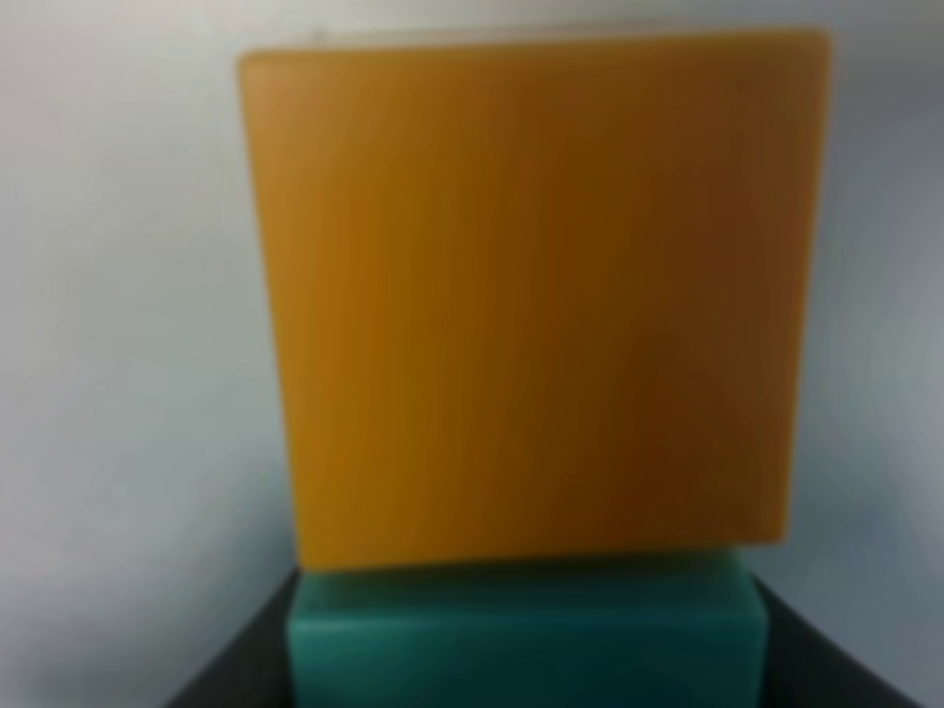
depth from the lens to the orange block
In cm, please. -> 7.6 cm.
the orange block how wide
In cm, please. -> 4.7 cm.
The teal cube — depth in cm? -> 9.0 cm.
